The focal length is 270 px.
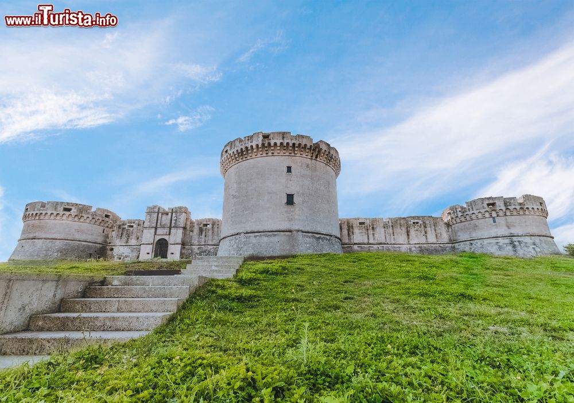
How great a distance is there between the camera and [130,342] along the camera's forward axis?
3.92m

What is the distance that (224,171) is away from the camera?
19859 millimetres

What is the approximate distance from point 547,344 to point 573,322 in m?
1.82

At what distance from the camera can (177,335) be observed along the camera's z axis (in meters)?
4.25

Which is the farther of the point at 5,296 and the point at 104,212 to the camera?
the point at 104,212

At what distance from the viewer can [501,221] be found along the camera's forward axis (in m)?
22.7

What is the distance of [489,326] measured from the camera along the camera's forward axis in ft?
16.3

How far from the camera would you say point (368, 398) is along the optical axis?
262 cm

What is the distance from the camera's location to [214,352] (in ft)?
12.2

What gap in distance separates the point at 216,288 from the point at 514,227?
25728 millimetres

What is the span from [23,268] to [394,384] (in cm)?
2290

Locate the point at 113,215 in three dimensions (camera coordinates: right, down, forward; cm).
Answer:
(-1718, 137, 2694)

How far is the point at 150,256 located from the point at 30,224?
37.5ft

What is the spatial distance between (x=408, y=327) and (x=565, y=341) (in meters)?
2.20

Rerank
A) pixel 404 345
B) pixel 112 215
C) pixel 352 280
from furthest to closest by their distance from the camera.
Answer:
1. pixel 112 215
2. pixel 352 280
3. pixel 404 345

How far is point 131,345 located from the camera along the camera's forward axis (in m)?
3.84

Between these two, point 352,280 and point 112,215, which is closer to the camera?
point 352,280

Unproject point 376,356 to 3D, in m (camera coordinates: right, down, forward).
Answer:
(1.21, 2.08, 3.66)

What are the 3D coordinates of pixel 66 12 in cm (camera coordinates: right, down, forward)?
(-676, -578, 833)

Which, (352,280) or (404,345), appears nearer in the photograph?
(404,345)

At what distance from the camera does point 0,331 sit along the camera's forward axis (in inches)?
159

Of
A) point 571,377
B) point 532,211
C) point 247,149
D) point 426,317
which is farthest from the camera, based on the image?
point 532,211

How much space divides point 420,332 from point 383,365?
1.69 metres
